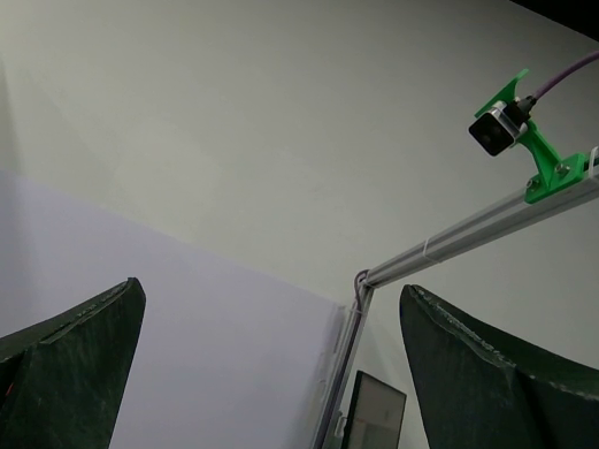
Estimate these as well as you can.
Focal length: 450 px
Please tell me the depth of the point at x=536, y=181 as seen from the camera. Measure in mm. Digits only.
452

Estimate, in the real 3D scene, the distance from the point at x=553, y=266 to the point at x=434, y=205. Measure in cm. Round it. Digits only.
41

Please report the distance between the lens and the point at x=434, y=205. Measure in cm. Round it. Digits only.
123

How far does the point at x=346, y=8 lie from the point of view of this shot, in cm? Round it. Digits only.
137

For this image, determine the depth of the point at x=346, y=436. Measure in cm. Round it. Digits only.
73

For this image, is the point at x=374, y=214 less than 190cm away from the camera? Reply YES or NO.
YES

